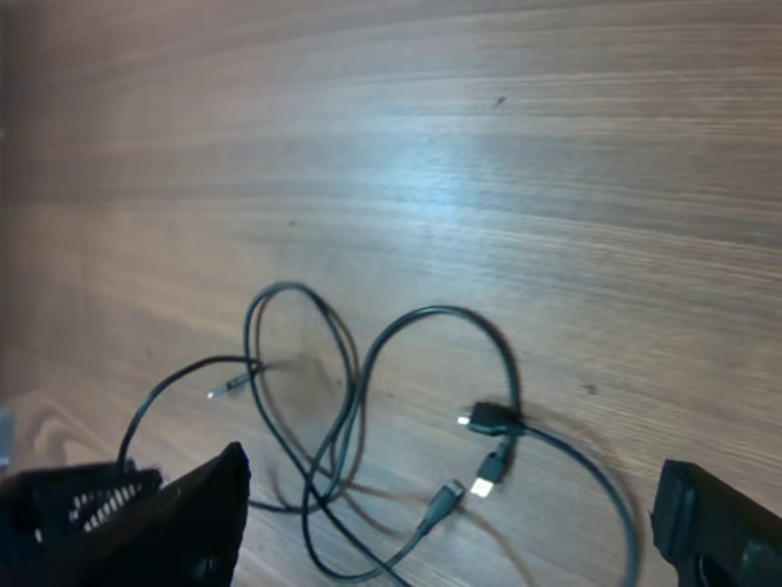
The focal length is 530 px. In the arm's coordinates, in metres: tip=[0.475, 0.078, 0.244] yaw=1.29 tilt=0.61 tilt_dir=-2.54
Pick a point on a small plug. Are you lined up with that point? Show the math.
Small plug: pixel (448, 498)
Where the gripper would land if it went straight down: (661, 332)
Error right in the image ≈ -0.149 m
Error up in the image ≈ -0.137 m
Image right, in the arm's axes = (cos(yaw), sin(yaw)) = (cos(1.29), sin(1.29)) = (0.277, 0.961)
Image up, in the arm's axes = (-sin(yaw), cos(yaw)) = (-0.961, 0.277)
Move = error right · image right + error up · image up = -0.149 · (0.277, 0.961) + (-0.137) · (-0.961, 0.277) = (0.090, -0.181) m
New position = tip + move = (0.475, 0.078) + (0.090, -0.181) = (0.565, -0.103) m
Length of the move = √(0.090² + (-0.181)²) = 0.202 m
Lined up (within 0.02 m)? 0.202 ≥ 0.02, so no
